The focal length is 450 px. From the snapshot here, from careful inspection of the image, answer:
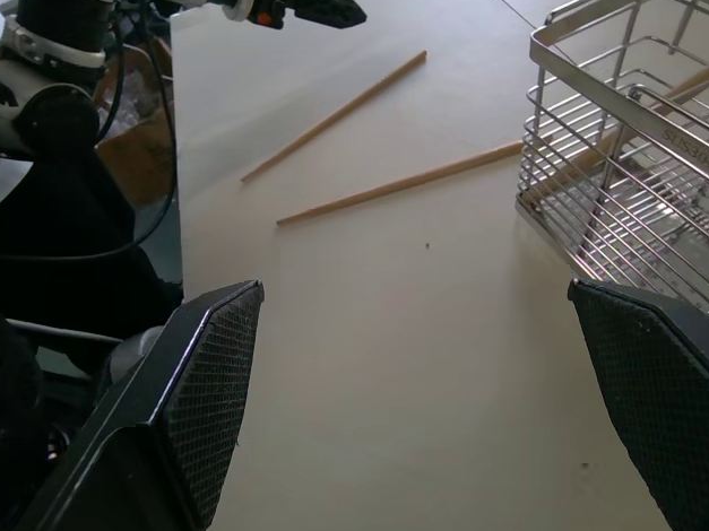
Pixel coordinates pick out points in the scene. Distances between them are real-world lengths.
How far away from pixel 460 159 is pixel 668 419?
32.8cm

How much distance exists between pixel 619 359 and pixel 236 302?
73 mm

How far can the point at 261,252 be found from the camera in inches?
14.41

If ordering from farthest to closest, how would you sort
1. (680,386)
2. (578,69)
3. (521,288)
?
(521,288) > (578,69) > (680,386)

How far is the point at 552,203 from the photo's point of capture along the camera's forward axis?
305mm

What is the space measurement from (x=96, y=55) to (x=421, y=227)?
0.933ft

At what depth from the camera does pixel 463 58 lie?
46.3 centimetres

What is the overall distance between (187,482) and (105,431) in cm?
1.4

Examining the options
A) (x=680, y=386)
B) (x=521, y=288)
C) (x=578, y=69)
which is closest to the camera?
(x=680, y=386)

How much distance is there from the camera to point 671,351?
0.227 feet

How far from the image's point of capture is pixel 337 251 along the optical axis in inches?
13.83

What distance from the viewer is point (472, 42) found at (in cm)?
47.7

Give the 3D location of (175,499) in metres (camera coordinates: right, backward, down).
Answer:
(-0.025, -0.061, 0.033)

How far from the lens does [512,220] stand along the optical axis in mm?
335

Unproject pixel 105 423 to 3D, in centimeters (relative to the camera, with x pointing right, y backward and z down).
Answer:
(-3.2, -5.7, 2.0)

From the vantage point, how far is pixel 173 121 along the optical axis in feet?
1.66

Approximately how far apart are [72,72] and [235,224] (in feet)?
0.55

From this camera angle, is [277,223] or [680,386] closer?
[680,386]

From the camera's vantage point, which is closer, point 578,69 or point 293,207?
point 578,69

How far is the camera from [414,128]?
0.42 meters

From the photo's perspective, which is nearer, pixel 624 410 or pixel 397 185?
pixel 624 410

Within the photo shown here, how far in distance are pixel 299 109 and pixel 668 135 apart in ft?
1.20

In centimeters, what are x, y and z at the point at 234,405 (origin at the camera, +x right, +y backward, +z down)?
(-2.2, -8.1, 2.5)
